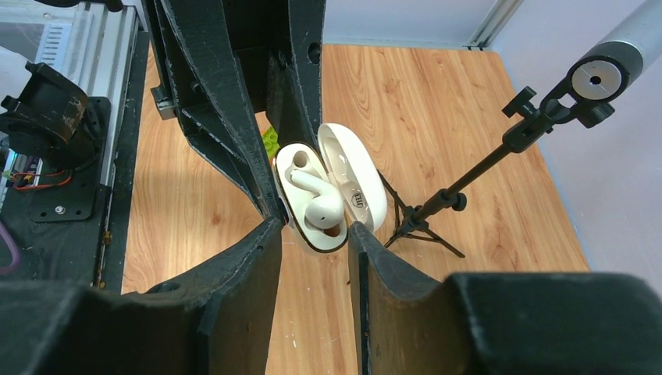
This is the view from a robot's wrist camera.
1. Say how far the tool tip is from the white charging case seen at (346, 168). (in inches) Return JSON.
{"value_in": 1.2}
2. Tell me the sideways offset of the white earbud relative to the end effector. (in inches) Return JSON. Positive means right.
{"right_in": 0.2}
